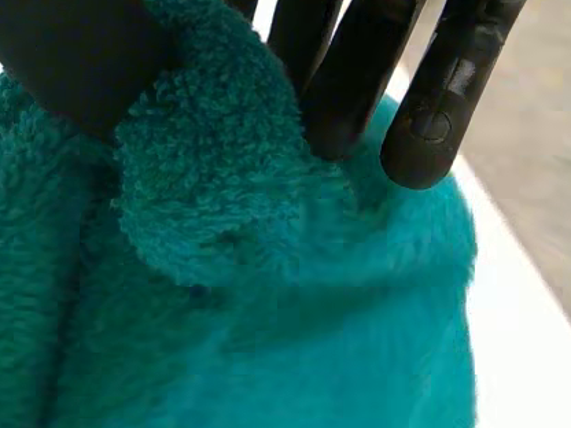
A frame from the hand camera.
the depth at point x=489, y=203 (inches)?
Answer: 27.2
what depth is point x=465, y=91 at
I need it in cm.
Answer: 11.6
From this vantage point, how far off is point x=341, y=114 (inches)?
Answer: 4.9
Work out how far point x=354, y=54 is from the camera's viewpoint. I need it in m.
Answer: 0.124
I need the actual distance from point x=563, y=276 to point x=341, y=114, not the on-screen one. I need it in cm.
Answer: 59.4
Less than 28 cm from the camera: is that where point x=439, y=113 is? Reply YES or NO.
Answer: YES.
